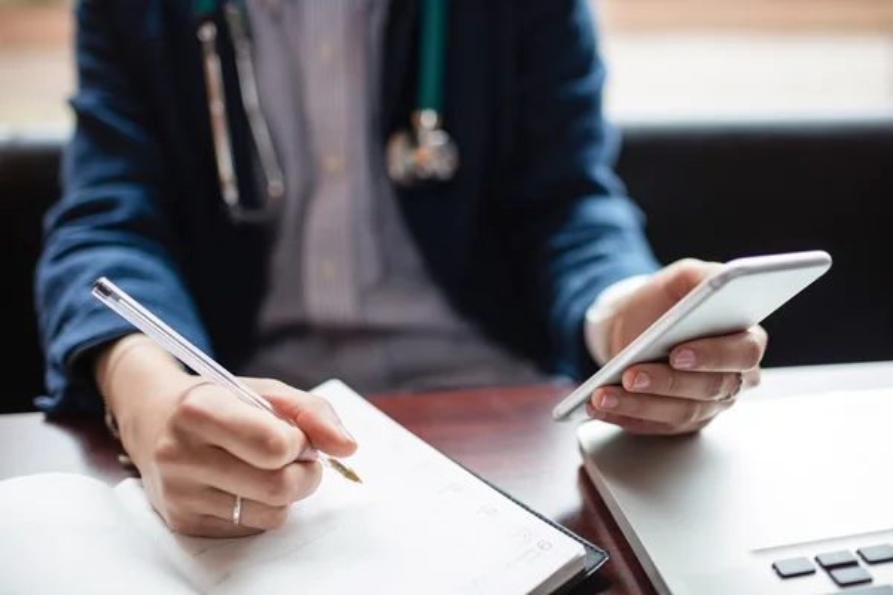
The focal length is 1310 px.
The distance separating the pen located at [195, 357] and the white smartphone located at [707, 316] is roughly 0.224 metres.
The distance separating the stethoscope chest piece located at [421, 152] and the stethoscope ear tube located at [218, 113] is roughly 0.137 metres.
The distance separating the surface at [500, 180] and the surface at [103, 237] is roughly 0.297 metres.
